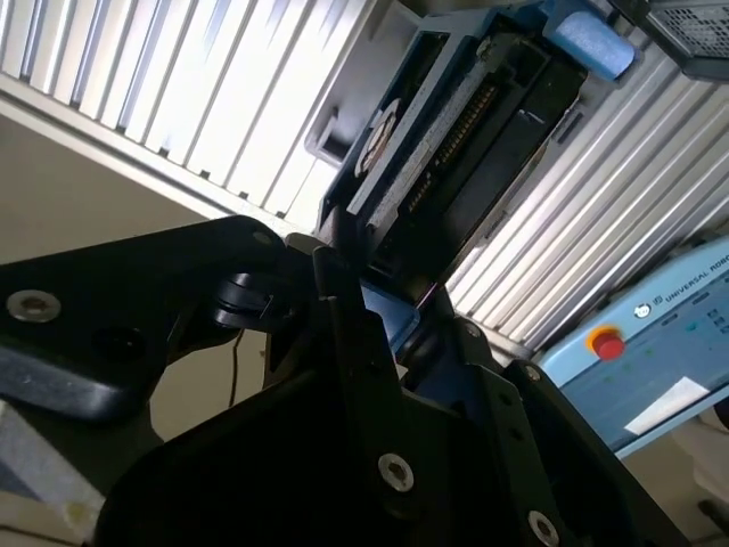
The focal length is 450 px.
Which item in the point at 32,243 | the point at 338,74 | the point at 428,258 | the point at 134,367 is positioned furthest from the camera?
the point at 32,243

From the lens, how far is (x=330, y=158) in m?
0.41

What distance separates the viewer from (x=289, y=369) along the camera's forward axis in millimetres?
96

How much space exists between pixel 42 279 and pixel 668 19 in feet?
1.51

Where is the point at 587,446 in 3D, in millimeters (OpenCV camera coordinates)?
(47, 36, 93)

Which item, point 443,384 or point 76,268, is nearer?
point 76,268

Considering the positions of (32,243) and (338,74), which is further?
(32,243)

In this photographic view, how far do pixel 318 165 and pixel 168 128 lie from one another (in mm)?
139

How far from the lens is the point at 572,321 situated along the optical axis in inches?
20.65

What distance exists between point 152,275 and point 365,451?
50 millimetres

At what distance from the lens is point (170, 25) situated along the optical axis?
365 millimetres

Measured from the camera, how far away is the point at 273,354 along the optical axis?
105mm

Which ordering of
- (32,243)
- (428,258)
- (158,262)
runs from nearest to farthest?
1. (158,262)
2. (428,258)
3. (32,243)

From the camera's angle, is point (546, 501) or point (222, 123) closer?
point (546, 501)

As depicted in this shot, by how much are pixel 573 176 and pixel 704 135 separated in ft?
0.41

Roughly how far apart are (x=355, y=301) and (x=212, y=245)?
0.03 metres

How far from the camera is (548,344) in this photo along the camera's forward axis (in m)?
0.54

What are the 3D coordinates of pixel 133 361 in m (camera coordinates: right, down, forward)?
(-0.034, 0.013, 0.067)

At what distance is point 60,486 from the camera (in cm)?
5.9

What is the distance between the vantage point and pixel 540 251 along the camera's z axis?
18.77 inches

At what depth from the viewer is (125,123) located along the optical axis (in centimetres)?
40.1

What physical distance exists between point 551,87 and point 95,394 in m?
0.12

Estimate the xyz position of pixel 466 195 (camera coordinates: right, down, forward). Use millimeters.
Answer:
(29, -22, 127)
